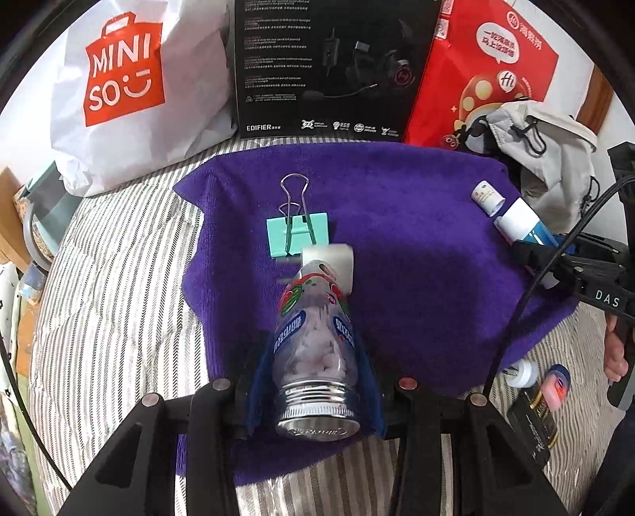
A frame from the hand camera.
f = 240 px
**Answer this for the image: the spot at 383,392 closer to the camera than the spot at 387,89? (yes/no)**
yes

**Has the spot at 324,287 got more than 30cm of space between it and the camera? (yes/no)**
no

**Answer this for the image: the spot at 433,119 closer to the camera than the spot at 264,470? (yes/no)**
no

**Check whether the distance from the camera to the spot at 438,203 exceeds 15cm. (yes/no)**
yes

